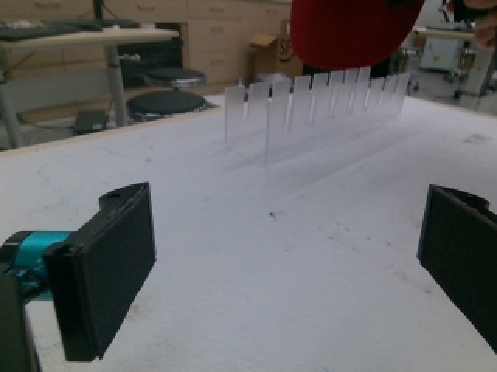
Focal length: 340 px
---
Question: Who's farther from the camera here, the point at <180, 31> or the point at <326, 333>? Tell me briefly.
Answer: It's the point at <180, 31>.

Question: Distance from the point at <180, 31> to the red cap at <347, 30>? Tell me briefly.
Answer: Estimated: 2.350 m.

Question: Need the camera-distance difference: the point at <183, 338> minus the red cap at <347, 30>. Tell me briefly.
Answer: Looks like -0.195 m.

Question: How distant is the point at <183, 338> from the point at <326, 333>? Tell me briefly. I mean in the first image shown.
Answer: 0.071 m or so.

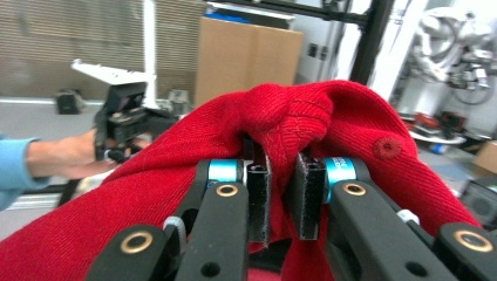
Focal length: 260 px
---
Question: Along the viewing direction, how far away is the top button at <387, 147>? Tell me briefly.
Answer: 0.088 m from the camera.

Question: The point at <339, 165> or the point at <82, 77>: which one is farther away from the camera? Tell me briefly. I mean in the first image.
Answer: The point at <82, 77> lies farther out.

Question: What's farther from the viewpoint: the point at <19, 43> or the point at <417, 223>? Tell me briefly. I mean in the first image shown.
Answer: The point at <19, 43> is the farther one.

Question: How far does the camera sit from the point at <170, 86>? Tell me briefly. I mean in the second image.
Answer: 2.395 m, roughly.

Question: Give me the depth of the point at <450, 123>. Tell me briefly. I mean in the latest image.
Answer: 2.781 m.

